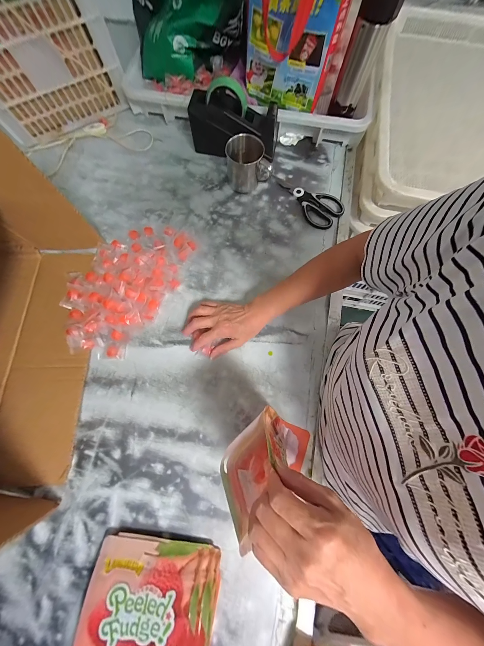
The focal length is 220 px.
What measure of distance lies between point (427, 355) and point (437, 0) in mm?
1278

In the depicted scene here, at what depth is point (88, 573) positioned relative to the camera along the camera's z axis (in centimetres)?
34.2

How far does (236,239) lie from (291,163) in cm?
26.6

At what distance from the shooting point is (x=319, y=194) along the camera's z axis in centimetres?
51.8

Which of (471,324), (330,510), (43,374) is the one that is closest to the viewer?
(471,324)

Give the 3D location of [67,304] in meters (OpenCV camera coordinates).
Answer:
(-0.343, -0.036, 0.436)

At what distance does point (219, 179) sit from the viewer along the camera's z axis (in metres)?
0.558

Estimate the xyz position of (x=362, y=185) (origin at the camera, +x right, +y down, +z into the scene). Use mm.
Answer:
(292, -334, 539)

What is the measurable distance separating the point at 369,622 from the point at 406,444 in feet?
0.446

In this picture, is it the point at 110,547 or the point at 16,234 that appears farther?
the point at 16,234

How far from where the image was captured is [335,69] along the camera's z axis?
52.9 cm

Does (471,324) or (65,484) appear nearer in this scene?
(471,324)

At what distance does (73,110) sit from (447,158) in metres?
0.892

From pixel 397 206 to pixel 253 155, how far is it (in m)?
0.337

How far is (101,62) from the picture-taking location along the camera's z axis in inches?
20.41

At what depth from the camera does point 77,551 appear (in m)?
0.349

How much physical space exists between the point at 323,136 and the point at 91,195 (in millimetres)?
590

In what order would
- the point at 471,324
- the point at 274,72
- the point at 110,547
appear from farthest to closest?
the point at 274,72 → the point at 110,547 → the point at 471,324

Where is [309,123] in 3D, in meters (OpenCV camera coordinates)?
(0.157, -0.465, 0.518)

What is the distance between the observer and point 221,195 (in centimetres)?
53.6

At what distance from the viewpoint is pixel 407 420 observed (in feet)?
0.692

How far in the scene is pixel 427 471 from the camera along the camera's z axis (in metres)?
0.193

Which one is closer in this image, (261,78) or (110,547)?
(110,547)
